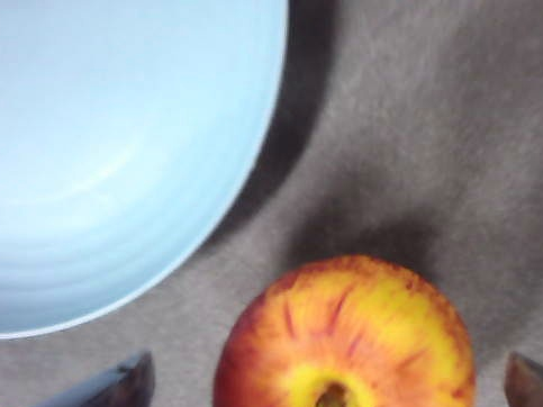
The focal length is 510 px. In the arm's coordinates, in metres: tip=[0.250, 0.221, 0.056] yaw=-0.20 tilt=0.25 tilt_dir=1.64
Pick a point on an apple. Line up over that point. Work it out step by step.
Apple: pixel (344, 379)
Where the gripper would land: (332, 366)
Gap right in the picture ≈ 0.004 m
Gap up in the picture ≈ 0.003 m
Picture right, in the arm's axes = (cos(yaw), sin(yaw)) = (cos(-0.20), sin(-0.20)) = (0.980, -0.199)
Picture up, in the arm's axes = (-sin(yaw), cos(yaw)) = (0.199, 0.980)
Move = gap right · picture right + gap up · picture up = 0.004 · (0.980, -0.199) + 0.003 · (0.199, 0.980) = (0.005, 0.002) m
Goal = tip + move = (0.250, 0.221) + (0.005, 0.002) = (0.255, 0.223) m
Distance to move = √(0.005² + 0.002²) = 0.005 m
Already lined up (within 0.02 m)? 0.005 < 0.02, so yes
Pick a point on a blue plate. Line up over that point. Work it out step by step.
Blue plate: pixel (119, 115)
Where the gripper would land: (332, 366)
Gap right in the picture ≈ -0.075 m
Gap up in the picture ≈ 0.071 m
Picture right, in the arm's axes = (cos(yaw), sin(yaw)) = (cos(-0.20), sin(-0.20)) = (0.980, -0.199)
Picture up, in the arm's axes = (-sin(yaw), cos(yaw)) = (0.199, 0.980)
Move = gap right · picture right + gap up · picture up = -0.075 · (0.980, -0.199) + 0.071 · (0.199, 0.980) = (-0.059, 0.085) m
Goal = tip + move = (0.250, 0.221) + (-0.059, 0.085) = (0.191, 0.306) m
Distance to move = √((-0.059)² + 0.085²) = 0.103 m
Already lined up (within 0.02 m)? 0.103 ≥ 0.02, so no
